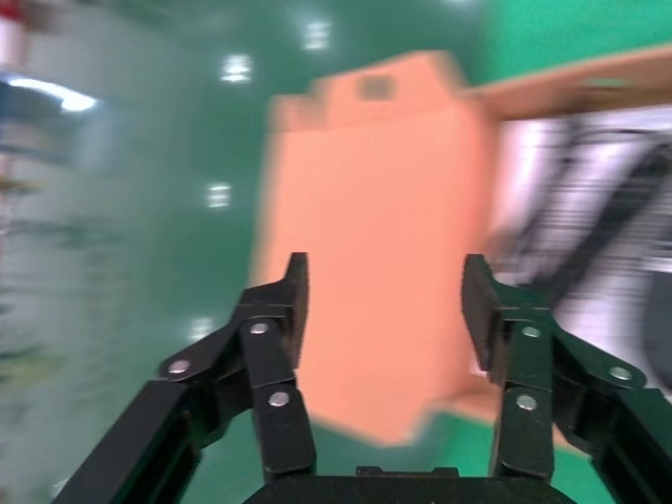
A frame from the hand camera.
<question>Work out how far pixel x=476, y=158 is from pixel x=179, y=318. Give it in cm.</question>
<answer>approx. 56.1 centimeters</answer>
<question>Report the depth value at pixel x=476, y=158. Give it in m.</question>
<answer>approx. 0.339 meters</answer>
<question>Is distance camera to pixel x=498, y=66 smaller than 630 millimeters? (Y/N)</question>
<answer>Y</answer>
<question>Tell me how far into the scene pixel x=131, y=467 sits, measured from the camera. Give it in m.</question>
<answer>approx. 0.080 meters</answer>
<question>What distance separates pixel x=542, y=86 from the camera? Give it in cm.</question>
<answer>approx. 30.4 centimeters</answer>
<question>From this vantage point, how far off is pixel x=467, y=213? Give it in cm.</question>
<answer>approx. 33.7 centimeters</answer>
